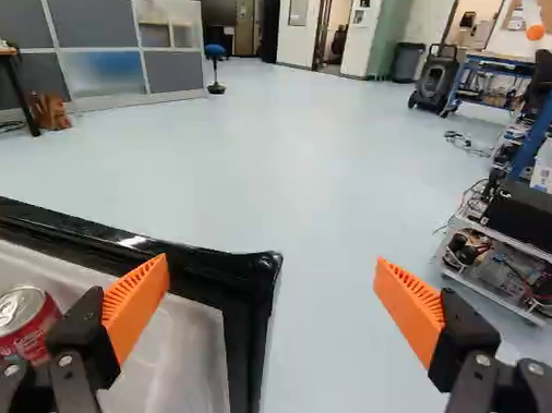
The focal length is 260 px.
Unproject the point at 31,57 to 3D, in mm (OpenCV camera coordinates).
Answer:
(-2477, -1512, 2531)

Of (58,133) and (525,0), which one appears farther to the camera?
(525,0)

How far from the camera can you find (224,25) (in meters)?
7.65

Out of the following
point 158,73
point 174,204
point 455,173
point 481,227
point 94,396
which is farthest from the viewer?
point 158,73

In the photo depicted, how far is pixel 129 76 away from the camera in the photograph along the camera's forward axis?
3.29 meters

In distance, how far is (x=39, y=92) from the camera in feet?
8.84

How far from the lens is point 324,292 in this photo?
3.739 feet

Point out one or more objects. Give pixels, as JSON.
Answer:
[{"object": "red can", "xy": [15, 325]}]

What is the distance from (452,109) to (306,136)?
301.1cm

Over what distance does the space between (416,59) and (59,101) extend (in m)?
6.92

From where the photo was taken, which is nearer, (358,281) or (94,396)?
(94,396)

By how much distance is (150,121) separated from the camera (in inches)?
116.96

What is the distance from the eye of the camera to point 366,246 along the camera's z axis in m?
1.42

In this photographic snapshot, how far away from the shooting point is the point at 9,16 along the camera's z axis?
7.513ft

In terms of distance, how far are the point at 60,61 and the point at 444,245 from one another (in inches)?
152.86

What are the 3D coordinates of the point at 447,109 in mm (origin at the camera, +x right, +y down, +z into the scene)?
(2729, -1543, 4116)

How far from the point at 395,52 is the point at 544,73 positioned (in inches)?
179.92

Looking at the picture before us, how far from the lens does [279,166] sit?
2200mm
